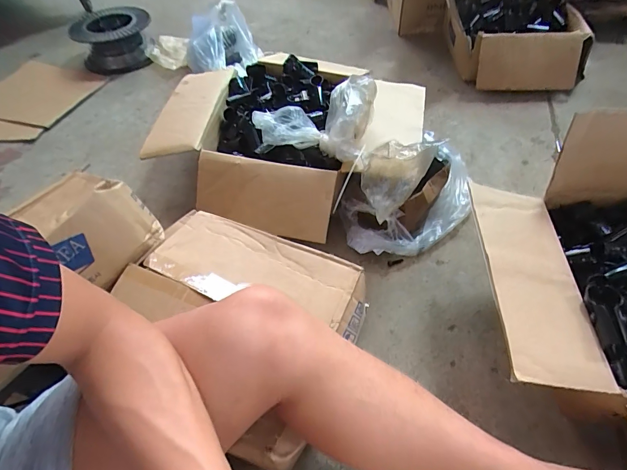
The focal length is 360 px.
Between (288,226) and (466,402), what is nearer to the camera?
(466,402)

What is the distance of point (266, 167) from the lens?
0.665 metres

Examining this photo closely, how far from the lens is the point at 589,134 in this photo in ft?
1.693

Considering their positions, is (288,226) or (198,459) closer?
(198,459)

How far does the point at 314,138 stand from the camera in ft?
2.201

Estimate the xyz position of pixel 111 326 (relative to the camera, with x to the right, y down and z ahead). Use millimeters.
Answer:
(-179, 82, 325)

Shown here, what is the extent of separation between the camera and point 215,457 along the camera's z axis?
0.972 ft

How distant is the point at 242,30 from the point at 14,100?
740 millimetres

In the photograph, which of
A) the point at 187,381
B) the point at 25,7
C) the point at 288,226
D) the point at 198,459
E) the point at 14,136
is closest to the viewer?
the point at 198,459

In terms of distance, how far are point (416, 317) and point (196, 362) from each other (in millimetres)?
388

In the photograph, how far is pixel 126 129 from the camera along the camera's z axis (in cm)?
100.1

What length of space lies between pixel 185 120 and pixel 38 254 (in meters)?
0.544

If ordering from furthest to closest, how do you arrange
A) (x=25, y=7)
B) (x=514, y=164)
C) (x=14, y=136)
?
(x=25, y=7)
(x=14, y=136)
(x=514, y=164)

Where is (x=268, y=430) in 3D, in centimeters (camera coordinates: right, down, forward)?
(-5.0, 22.2, 40.8)

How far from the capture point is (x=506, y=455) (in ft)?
1.284

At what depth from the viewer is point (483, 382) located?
0.541 meters

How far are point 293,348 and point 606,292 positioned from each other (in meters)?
0.409

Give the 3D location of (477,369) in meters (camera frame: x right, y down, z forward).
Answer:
(0.259, 0.212, 0.555)

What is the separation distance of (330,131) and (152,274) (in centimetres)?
38.0

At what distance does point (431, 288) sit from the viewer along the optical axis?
2.100ft

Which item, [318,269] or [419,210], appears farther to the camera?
[419,210]

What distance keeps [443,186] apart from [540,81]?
518mm

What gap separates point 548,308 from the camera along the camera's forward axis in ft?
1.489
